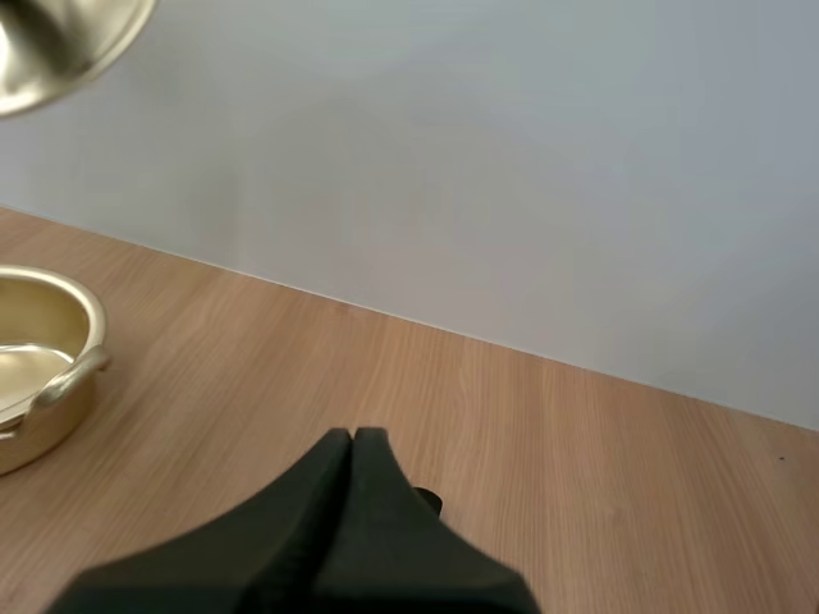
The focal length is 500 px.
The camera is 334 millimetres above the tabletop.
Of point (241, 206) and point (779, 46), point (779, 46) is higher.
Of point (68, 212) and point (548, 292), point (68, 212) is lower.
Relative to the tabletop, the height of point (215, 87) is 188 millimetres.
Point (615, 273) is 118 millimetres above the tabletop.
